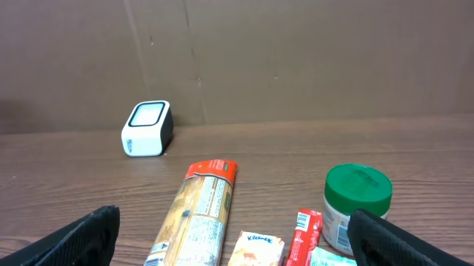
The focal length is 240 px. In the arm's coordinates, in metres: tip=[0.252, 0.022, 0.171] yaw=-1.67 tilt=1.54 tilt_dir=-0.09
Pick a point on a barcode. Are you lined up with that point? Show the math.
Barcode: at (304, 217)
Spot straight below the gripper: below the picture
Error right in the picture ≈ 0.072 m
Error up in the picture ≈ 0.163 m
Picture right, in the arm's axes = (cos(yaw), sin(yaw)) = (cos(-1.67), sin(-1.67)) = (-0.099, -0.995)
Picture up, in the arm's axes = (-sin(yaw), cos(yaw)) = (0.995, -0.099)
Move = error right · picture right + error up · picture up = 0.072 · (-0.099, -0.995) + 0.163 · (0.995, -0.099) = (0.155, -0.088) m
Goal = tip + move = (0.252, 0.022) + (0.155, -0.088) = (0.407, -0.066) m
Distance to move = √(0.155² + (-0.088)²) = 0.178 m
Lined up (within 0.02 m)? 0.178 ≥ 0.02, so no
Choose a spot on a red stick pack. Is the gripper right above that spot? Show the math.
Red stick pack: at (305, 242)
Spot straight below the gripper: below the picture
Error right in the picture ≈ 0.065 m
Error up in the picture ≈ 0.125 m
Picture right, in the arm's axes = (cos(yaw), sin(yaw)) = (cos(-1.67), sin(-1.67)) = (-0.099, -0.995)
Picture up, in the arm's axes = (-sin(yaw), cos(yaw)) = (0.995, -0.099)
Move = error right · picture right + error up · picture up = 0.065 · (-0.099, -0.995) + 0.125 · (0.995, -0.099) = (0.118, -0.077) m
Goal = tip + move = (0.252, 0.022) + (0.118, -0.077) = (0.370, -0.055) m
Distance to move = √(0.118² + (-0.077)²) = 0.141 m
Lined up (within 0.02 m)? 0.141 ≥ 0.02, so no
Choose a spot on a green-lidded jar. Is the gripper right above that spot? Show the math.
Green-lidded jar: at (358, 188)
Spot straight below the gripper: below the picture
Error right in the picture ≈ 0.119 m
Error up in the picture ≈ 0.129 m
Picture right, in the arm's axes = (cos(yaw), sin(yaw)) = (cos(-1.67), sin(-1.67)) = (-0.099, -0.995)
Picture up, in the arm's axes = (-sin(yaw), cos(yaw)) = (0.995, -0.099)
Move = error right · picture right + error up · picture up = 0.119 · (-0.099, -0.995) + 0.129 · (0.995, -0.099) = (0.117, -0.131) m
Goal = tip + move = (0.252, 0.022) + (0.117, -0.131) = (0.369, -0.109) m
Distance to move = √(0.117² + (-0.131)²) = 0.176 m
Lined up (within 0.02 m)? 0.176 ≥ 0.02, so no
